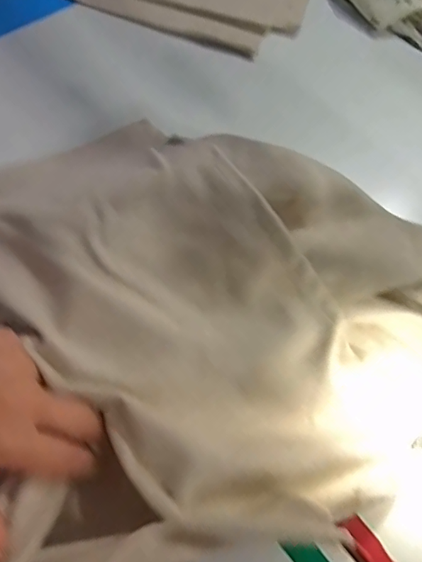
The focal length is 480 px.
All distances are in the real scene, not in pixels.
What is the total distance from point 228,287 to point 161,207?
0.07 meters

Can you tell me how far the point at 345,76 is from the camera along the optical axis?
1.607 feet

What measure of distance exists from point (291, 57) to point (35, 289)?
361 millimetres

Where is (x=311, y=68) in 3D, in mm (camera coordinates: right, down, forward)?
(105, -221, 487)

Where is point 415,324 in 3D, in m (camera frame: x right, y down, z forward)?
(0.148, 0.030, 0.364)

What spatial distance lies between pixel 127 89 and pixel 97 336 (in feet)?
0.93

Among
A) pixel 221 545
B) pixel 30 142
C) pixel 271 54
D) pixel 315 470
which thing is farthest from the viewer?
pixel 271 54

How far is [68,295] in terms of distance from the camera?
29.7cm

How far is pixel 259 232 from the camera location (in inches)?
12.42

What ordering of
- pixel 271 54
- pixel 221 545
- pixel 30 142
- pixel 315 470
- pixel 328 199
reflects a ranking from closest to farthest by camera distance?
pixel 221 545 → pixel 315 470 → pixel 328 199 → pixel 30 142 → pixel 271 54

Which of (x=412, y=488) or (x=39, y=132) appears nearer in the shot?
(x=412, y=488)

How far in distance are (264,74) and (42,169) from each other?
25.4 cm

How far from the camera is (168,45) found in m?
0.46

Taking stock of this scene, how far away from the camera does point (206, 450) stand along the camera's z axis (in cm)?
27.5

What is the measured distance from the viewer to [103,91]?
45.7 centimetres

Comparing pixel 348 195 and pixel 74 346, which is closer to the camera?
pixel 74 346

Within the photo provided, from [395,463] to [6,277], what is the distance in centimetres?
28.1

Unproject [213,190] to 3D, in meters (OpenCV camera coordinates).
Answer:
(0.001, -0.060, 0.309)

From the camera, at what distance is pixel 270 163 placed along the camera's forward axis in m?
0.35

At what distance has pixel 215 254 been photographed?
0.31 meters

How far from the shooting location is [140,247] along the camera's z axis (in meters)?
0.30

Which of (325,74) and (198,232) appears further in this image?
(325,74)

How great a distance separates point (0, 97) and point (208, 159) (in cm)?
25.0
